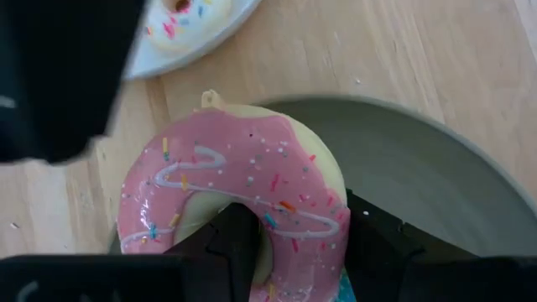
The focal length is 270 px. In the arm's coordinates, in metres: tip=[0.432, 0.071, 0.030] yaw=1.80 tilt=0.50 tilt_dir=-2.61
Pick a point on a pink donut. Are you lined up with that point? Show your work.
Pink donut: at (268, 172)
Where the gripper would land: (296, 198)
Offset right in the image ≈ -0.005 m
Offset up in the image ≈ 0.008 m
Image right, in the arm's axes = (cos(yaw), sin(yaw)) = (cos(1.80), sin(1.80)) = (-0.227, 0.974)
Image up, in the arm's axes = (-sin(yaw), cos(yaw)) = (-0.974, -0.227)
Move = offset right × image right + offset up × image up = -0.005 × (-0.227, 0.974) + 0.008 × (-0.974, -0.227) = (-0.007, -0.007) m
New position = tip + move = (0.432, 0.071) + (-0.007, -0.007) = (0.425, 0.064) m
Length of the move = √((-0.007)² + (-0.007)²) = 0.010 m
Lined up (within 0.02 m)? 0.010 < 0.02, so yes
